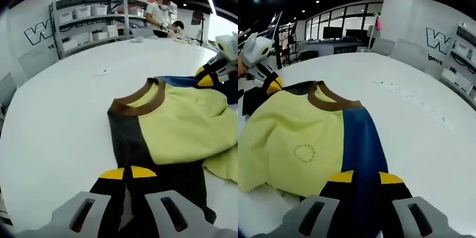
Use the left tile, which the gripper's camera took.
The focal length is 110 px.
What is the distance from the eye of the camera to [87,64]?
0.415 meters

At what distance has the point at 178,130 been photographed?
12.7 cm

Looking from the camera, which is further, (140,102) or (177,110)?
(140,102)

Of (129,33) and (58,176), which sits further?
(129,33)

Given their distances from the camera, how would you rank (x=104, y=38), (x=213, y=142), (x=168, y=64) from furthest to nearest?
1. (x=104, y=38)
2. (x=168, y=64)
3. (x=213, y=142)

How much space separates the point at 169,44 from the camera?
2.231 ft

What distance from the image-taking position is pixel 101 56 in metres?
0.471

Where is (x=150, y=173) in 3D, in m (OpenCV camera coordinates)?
(0.027, 0.050, 0.084)

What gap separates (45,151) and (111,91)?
0.634 feet

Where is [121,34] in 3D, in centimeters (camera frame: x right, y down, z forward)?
(1.3, -219.2, 209.0)

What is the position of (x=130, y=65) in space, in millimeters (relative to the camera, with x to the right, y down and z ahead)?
(38, -189, 339)

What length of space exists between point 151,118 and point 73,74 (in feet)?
1.161

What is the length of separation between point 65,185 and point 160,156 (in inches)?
5.33

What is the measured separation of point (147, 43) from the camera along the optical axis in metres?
0.686

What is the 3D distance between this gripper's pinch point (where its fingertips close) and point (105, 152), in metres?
0.035

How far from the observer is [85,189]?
0.111 meters

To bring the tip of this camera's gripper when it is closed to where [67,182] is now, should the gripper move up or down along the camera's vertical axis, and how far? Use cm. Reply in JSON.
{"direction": "down", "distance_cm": 3.9}

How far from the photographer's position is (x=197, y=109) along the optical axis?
0.503 feet

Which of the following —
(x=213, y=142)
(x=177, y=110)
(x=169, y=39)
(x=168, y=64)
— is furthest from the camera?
(x=169, y=39)

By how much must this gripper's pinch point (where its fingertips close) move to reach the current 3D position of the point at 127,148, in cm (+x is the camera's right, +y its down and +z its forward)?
(0.1, -1.4, 0.0)

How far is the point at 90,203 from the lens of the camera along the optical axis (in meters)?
0.053

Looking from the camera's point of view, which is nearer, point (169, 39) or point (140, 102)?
point (140, 102)

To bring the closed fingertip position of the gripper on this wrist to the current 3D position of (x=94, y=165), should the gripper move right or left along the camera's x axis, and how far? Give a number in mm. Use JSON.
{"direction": "left", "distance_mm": 43}

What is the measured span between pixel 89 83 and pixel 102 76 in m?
0.048

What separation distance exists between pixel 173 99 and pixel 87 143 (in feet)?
0.580

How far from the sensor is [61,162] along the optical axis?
0.139m

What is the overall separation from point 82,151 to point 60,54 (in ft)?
7.948
